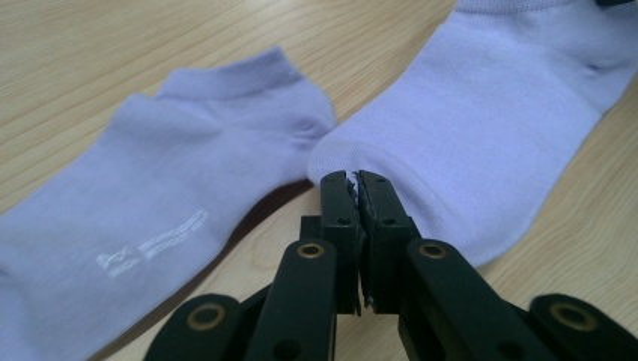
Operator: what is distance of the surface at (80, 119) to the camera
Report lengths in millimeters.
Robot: Maybe 161 millimeters.
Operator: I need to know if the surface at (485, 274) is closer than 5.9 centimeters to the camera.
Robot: No.
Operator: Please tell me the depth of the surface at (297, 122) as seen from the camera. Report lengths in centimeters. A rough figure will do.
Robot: The depth is 16 centimeters.
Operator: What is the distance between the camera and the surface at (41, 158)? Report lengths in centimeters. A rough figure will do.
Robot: 15 centimeters.
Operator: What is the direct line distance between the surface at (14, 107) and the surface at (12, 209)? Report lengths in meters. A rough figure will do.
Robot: Roughly 0.06 meters.
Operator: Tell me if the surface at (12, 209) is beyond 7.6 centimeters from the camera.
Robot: Yes.
